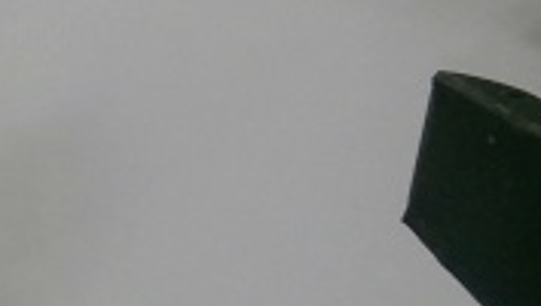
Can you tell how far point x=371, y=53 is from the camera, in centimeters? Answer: That's 35.2 centimeters.
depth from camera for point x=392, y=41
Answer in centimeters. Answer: Its depth is about 36.4 centimeters.
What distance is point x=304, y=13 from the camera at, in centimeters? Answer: I'd estimate 34.6 centimeters.
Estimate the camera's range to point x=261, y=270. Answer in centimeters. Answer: Point x=261, y=270 sits about 25.5 centimeters away.
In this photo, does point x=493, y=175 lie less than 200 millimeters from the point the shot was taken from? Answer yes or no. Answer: Yes
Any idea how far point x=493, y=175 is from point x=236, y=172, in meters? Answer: Looks like 0.182 meters.
